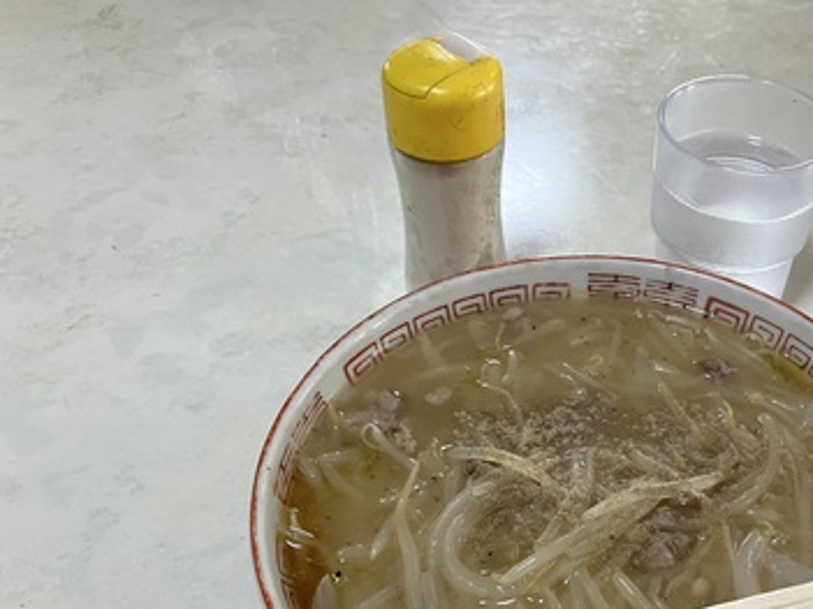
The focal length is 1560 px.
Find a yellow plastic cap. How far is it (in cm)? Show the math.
Location: (443, 100)
Edge pixels: (408, 45), (478, 156)
Size in pixels = sqrt((478 - 408)**2 + (156 - 45)**2) = 131 px
Actual size ~ 4.3 cm
Distance from the camera = focal length * actual size / size in pixels = 1560 * 4.3 / 131 = 51.2 cm
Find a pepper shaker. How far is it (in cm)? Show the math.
Location: (445, 153)
Edge pixels: (441, 38), (452, 272)
Size in pixels = sqrt((452 - 441)**2 + (272 - 38)**2) = 234 px
Actual size ~ 7.9 cm
Distance from the camera = focal length * actual size / size in pixels = 1560 * 7.9 / 234 = 52.7 cm
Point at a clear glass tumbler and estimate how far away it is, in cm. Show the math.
Location: (737, 177)
Edge pixels: (728, 274), (749, 77)
Size in pixels = sqrt((749 - 728)**2 + (274 - 77)**2) = 198 px
Actual size ~ 7.5 cm
Distance from the camera = focal length * actual size / size in pixels = 1560 * 7.5 / 198 = 59.1 cm
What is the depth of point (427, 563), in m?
0.468
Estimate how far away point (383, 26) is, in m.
0.769
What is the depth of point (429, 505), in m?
0.482
